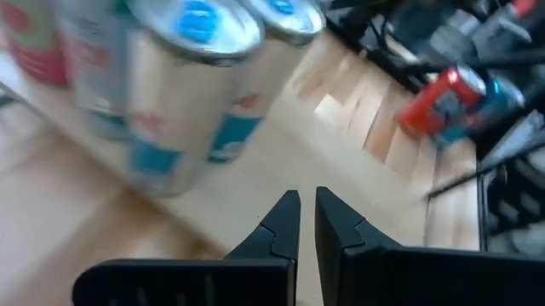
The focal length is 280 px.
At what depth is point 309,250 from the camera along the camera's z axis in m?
0.23

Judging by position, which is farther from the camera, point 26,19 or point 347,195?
point 347,195

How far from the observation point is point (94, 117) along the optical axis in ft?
0.62

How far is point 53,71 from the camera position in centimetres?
19.6

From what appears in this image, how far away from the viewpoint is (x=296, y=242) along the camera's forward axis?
0.217 ft

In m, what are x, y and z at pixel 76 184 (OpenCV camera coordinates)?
(-0.162, 0.023, 0.224)

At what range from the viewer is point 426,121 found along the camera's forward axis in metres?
0.46

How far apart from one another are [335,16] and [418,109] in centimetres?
27.0

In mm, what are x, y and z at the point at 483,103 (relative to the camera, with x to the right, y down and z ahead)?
(327, -82, 427)

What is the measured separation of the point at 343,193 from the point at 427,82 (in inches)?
17.27

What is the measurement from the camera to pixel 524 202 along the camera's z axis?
60.1 cm

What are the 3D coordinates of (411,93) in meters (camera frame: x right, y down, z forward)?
(0.294, -0.132, 0.587)

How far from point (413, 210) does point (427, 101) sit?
8.47 inches

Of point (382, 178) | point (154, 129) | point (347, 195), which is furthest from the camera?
point (382, 178)

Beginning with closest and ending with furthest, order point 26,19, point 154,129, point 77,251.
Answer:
point 154,129 < point 26,19 < point 77,251

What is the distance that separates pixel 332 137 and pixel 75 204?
0.843ft

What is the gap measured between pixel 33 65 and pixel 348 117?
0.38 metres

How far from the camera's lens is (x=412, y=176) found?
0.43m

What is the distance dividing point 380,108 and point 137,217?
1.410ft

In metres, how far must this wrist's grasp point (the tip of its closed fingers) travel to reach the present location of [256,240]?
0.05

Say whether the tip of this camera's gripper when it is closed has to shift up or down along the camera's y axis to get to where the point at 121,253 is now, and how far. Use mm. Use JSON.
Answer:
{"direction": "down", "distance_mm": 57}

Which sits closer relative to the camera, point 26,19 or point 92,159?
point 26,19

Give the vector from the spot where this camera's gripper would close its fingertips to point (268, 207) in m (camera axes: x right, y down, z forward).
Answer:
(-0.015, 0.026, 0.128)

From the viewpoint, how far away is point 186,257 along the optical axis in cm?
22.9

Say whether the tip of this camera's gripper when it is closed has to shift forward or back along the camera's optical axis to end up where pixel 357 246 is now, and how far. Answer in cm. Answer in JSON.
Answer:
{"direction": "back", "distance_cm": 4.7}

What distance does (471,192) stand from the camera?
478mm

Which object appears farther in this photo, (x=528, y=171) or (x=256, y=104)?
(x=528, y=171)
